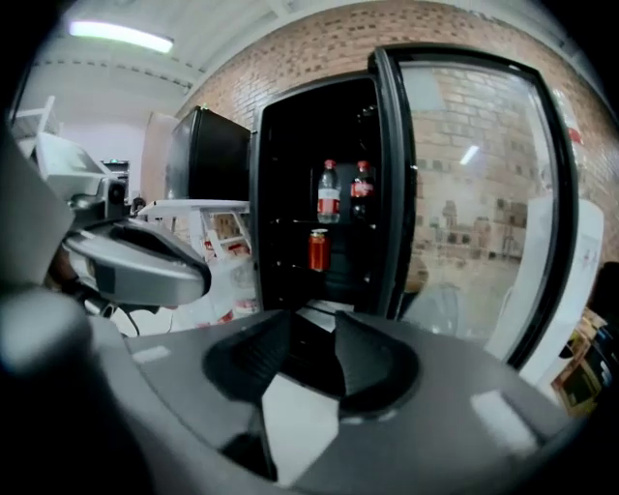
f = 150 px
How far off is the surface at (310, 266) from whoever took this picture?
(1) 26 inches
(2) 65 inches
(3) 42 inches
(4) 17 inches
(4) 17 inches
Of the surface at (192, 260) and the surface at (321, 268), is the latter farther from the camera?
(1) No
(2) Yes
(2) Yes
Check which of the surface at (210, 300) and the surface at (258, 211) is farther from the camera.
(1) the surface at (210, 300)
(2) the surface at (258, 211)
(1) the surface at (210, 300)
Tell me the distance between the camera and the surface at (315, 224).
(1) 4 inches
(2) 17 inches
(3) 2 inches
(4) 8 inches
(2) 17 inches
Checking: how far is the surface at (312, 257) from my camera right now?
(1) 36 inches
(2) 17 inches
(2) 17 inches
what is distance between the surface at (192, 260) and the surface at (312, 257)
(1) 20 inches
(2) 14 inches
(2) 14 inches
